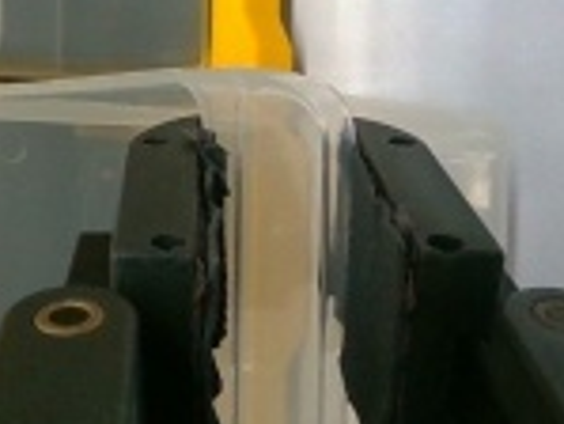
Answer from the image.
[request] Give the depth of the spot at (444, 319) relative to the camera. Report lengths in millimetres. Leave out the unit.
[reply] 79
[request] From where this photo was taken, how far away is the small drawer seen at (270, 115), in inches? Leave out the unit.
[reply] 3.6
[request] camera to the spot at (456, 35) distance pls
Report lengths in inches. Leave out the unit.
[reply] 7.4
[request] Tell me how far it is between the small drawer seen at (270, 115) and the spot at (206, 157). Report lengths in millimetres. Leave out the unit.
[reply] 9
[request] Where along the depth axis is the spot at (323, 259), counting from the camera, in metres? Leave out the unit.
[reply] 0.099
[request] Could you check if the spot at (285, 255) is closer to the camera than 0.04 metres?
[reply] no
